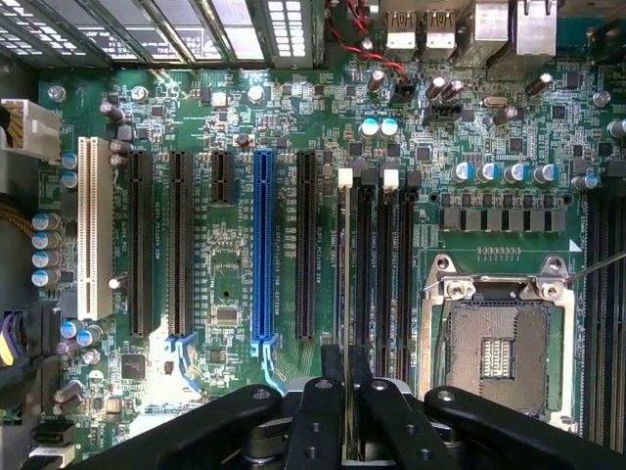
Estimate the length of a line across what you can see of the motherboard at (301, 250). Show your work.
Physical size ≈ 26.4 cm
Opposite edges: (57, 263), (585, 235)
Apparent size = sqrt((585 - 57)^2 + (263 - 235)^2) = 529 px
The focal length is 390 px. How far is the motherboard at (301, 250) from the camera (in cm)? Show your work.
Distance from the camera = focal length * physical size / apparent size = 390 * 26.4 / 529 = 19.5 cm
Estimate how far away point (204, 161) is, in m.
0.19
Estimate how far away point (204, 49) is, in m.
0.18
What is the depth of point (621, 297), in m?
0.19
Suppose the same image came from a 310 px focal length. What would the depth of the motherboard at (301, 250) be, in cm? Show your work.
Distance from the camera = focal length * physical size / apparent size = 310 * 26.4 / 529 = 15.5 cm
